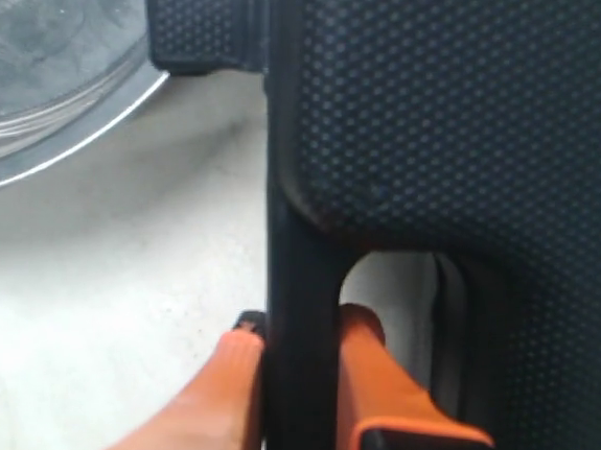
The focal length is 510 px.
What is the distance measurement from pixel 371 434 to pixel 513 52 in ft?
0.201

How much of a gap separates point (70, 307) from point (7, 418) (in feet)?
0.166

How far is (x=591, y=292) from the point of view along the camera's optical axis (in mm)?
91

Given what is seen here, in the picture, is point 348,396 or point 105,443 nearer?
point 348,396

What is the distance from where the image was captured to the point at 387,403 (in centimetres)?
8.0

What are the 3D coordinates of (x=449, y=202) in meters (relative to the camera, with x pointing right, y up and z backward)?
(0.025, 0.004, -0.086)

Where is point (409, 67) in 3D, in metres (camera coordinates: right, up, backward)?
(0.017, 0.025, -0.081)

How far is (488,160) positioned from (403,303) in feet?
0.308

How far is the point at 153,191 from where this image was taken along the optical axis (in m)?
0.174

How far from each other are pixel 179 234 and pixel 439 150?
0.113 m

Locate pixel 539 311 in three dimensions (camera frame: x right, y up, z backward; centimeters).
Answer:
(4.2, -1.5, -9.2)

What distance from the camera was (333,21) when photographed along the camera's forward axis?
79mm

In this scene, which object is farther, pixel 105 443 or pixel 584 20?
pixel 105 443

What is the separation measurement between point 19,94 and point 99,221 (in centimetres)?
4.8

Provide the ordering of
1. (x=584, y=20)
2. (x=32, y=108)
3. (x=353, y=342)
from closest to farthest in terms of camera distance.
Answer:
1. (x=584, y=20)
2. (x=353, y=342)
3. (x=32, y=108)

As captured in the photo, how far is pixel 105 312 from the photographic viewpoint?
18.3 centimetres

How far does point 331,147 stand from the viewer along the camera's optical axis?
0.084 m

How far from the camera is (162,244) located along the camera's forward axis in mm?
177

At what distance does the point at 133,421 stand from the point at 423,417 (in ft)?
0.475

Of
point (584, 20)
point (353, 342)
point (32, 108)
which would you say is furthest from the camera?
point (32, 108)

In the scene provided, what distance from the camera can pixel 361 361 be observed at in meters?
0.092

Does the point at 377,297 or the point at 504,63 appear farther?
the point at 377,297

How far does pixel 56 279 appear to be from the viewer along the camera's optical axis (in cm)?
18.2
